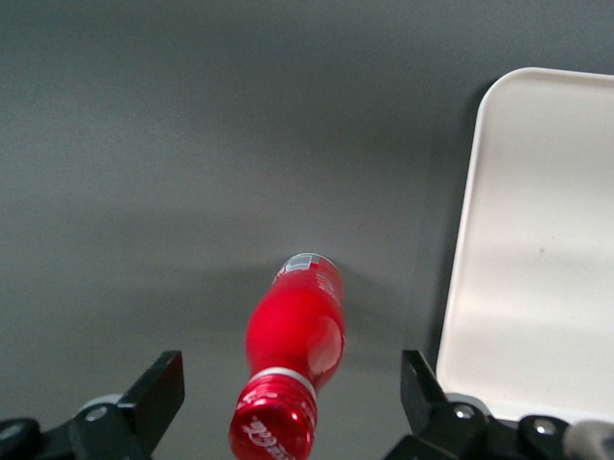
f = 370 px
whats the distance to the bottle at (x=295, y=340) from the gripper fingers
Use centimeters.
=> Around 0.9 cm to the bottle at (x=295, y=340).
